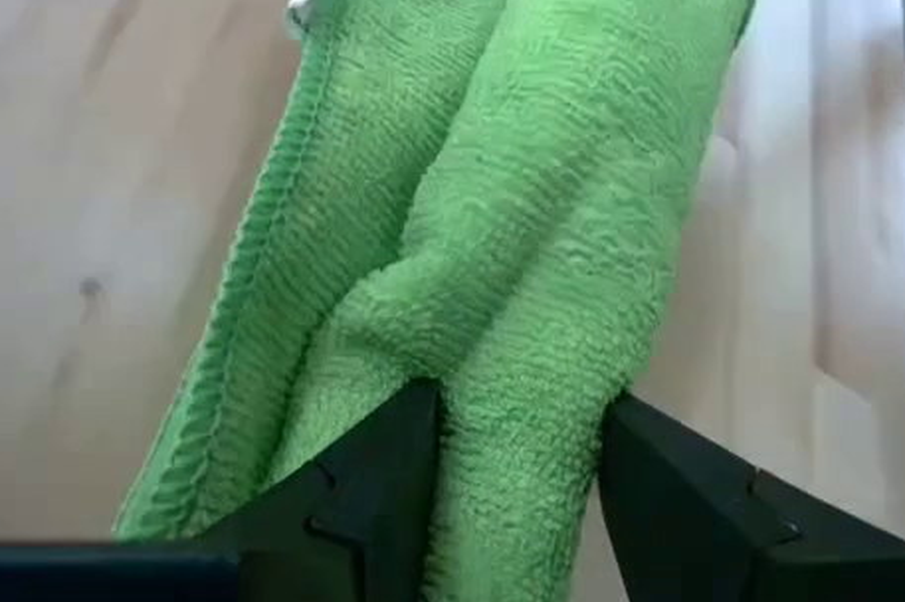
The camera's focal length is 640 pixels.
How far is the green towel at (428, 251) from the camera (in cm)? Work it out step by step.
Actual size ≈ 6.9 cm
Edges: (253, 197), (658, 322)
Size in the image = sqrt((658 - 253)^2 + (322 - 197)^2) = 424 px
Distance = focal length * actual size / size in the image = 640 * 6.9 / 424 = 10.4 cm
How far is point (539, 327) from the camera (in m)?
0.100
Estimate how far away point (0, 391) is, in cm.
9.8
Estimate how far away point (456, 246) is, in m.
0.100
